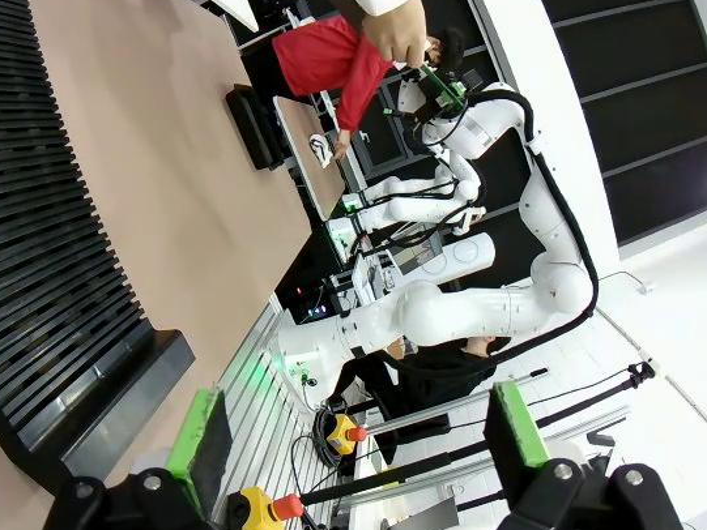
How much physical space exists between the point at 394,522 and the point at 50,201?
1.199 meters

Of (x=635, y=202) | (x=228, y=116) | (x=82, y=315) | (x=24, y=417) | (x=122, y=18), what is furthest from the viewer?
(x=635, y=202)

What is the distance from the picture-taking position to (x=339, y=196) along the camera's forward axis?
2692 millimetres

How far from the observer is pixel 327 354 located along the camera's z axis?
1056 mm

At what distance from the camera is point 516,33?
4264mm

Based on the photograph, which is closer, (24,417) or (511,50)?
(24,417)

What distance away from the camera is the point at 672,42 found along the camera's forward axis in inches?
164.87

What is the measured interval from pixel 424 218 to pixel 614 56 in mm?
3973

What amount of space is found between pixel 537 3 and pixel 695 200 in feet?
10.229

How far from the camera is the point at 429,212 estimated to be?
2144 millimetres

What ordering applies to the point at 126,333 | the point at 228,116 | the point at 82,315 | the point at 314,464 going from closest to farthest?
the point at 82,315
the point at 126,333
the point at 228,116
the point at 314,464

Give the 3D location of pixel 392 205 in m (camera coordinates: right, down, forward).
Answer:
(0.178, -0.271, 2.143)

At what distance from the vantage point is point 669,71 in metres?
4.309

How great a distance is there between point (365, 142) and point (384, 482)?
4.589 meters

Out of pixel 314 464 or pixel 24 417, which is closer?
pixel 24 417

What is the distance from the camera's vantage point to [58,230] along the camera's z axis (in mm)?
289

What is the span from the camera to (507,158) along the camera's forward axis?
493.4 centimetres

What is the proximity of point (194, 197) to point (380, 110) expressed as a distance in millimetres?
4592

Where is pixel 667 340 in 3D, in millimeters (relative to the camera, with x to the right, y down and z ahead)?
(2687, 650, 3412)

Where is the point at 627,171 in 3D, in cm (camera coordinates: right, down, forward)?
(316.6, -107.9, 476.9)

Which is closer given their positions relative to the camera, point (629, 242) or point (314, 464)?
point (314, 464)

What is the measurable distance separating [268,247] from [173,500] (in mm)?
742

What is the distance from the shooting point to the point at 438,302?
3.292ft
